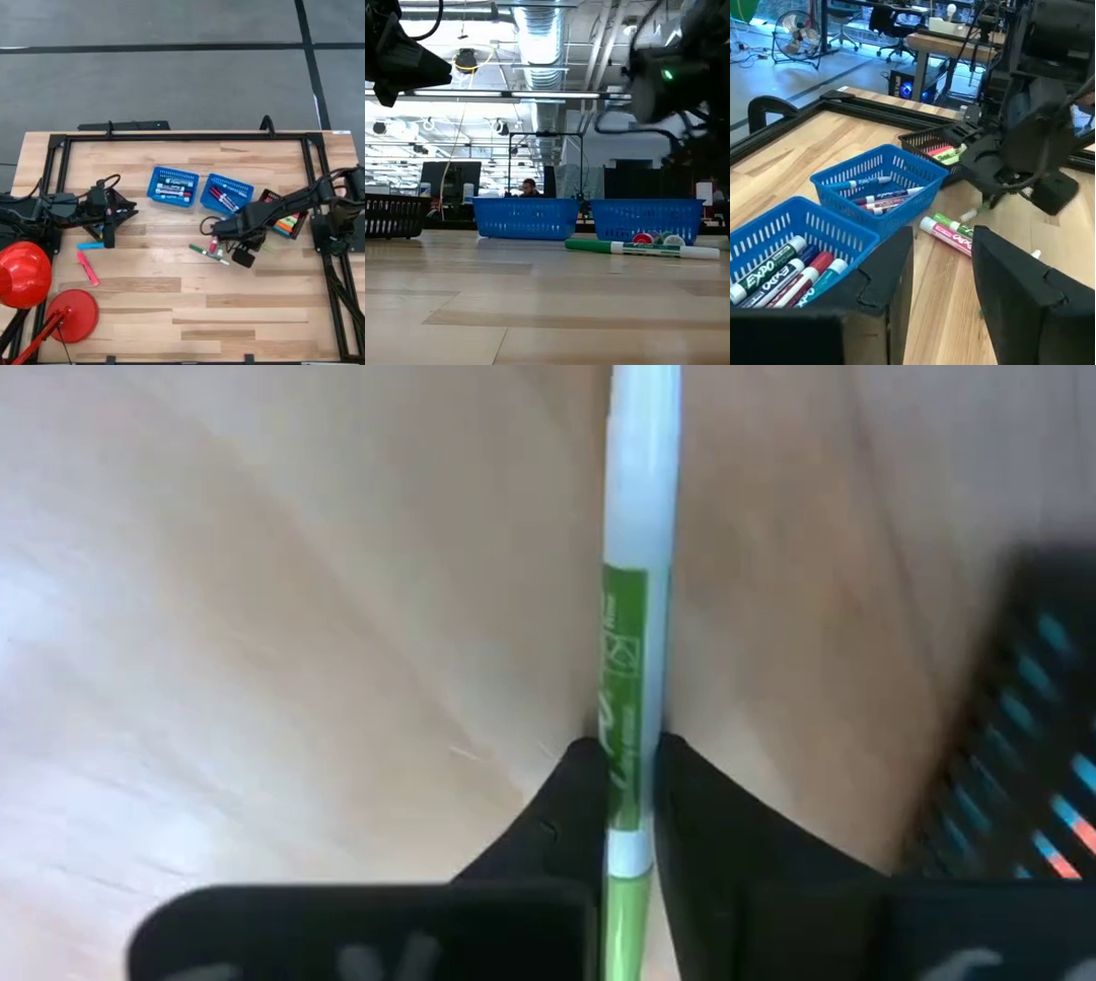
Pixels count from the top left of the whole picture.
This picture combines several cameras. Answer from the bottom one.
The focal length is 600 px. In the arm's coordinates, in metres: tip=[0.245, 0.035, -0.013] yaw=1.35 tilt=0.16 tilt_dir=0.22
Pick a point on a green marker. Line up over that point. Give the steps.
Green marker: at (631, 668)
Going straight down, the gripper lands at: (625, 742)
Error right in the image ≈ -0.002 m
Error up in the image ≈ 0.022 m
Image right, in the arm's axes = (cos(yaw), sin(yaw)) = (cos(1.35), sin(1.35)) = (0.219, 0.976)
Image up, in the arm's axes = (-sin(yaw), cos(yaw)) = (-0.976, 0.219)
Move = error right × image right + error up × image up = -0.002 × (0.219, 0.976) + 0.022 × (-0.976, 0.219) = (-0.022, 0.003) m
Target = tip + move = (0.245, 0.035) + (-0.022, 0.003) = (0.223, 0.038) m
Length of the move = √((-0.022)² + 0.003²) = 0.022 m
Lined up before moving (within 0.02 m)? 0.022 ≥ 0.02, so no
